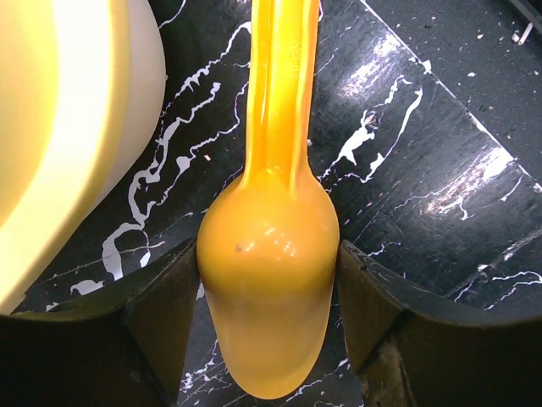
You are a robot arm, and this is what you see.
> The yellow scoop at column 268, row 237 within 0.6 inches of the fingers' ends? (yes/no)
no
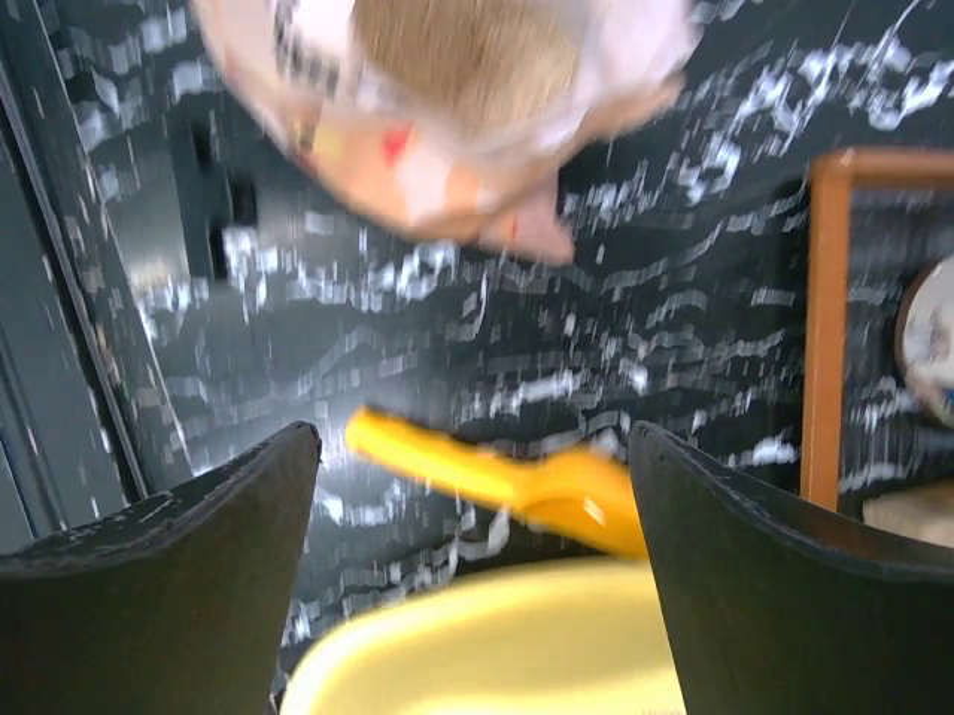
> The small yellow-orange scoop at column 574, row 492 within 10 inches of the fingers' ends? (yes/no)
yes
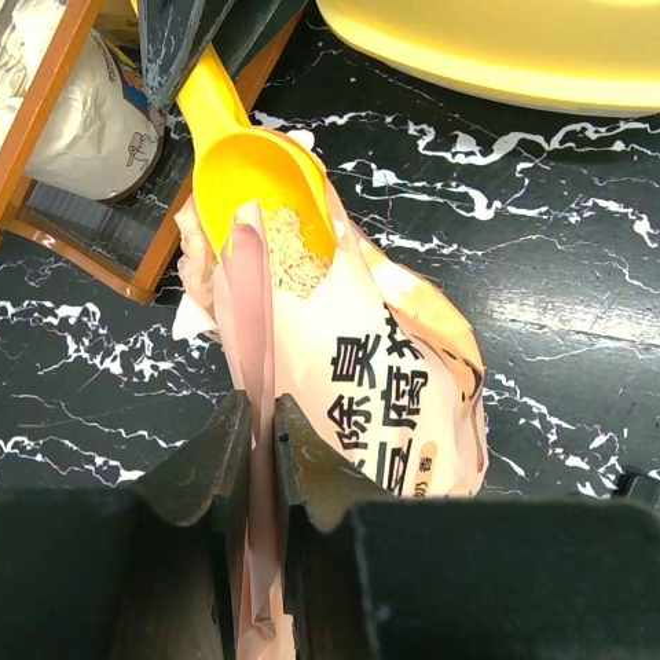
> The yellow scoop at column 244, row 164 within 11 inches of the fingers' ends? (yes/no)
yes
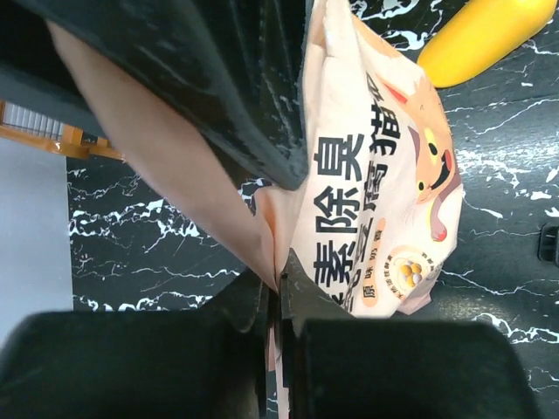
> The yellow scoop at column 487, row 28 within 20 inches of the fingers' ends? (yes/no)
yes
